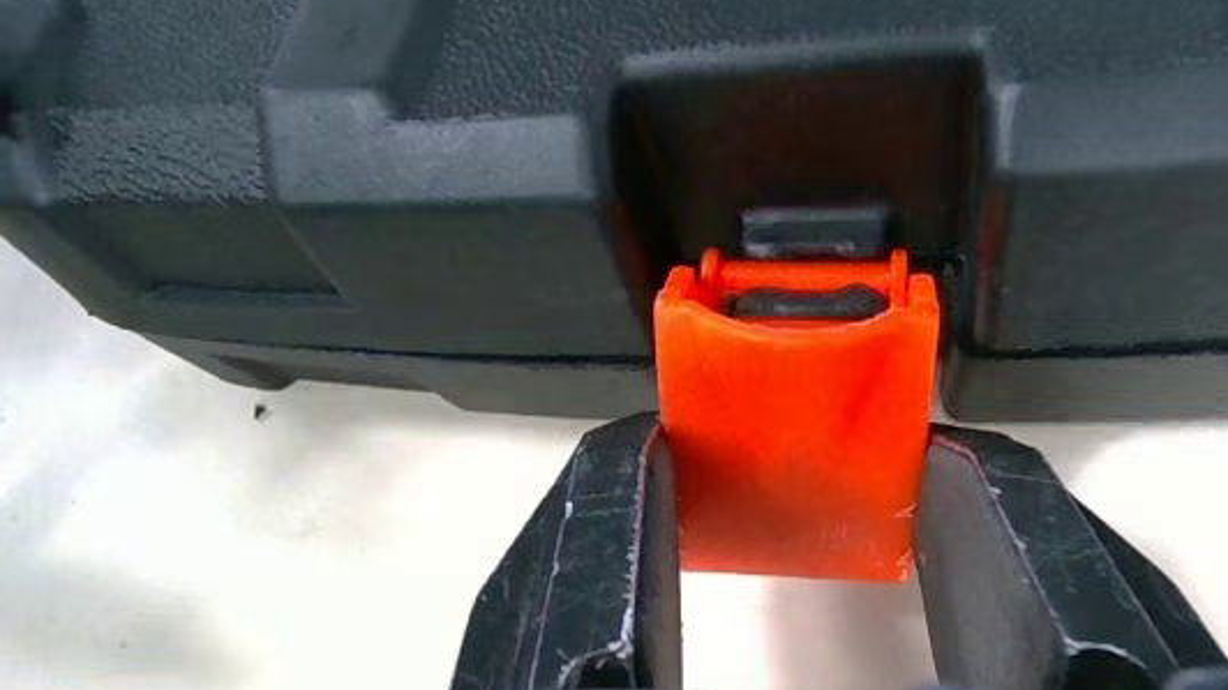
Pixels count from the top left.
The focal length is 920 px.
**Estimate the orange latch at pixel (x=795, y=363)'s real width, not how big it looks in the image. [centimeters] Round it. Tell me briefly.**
Measured across, the orange latch at pixel (x=795, y=363) comes to 3 centimeters.

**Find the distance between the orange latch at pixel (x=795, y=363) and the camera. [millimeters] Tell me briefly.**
The depth of the orange latch at pixel (x=795, y=363) is 94 millimeters.

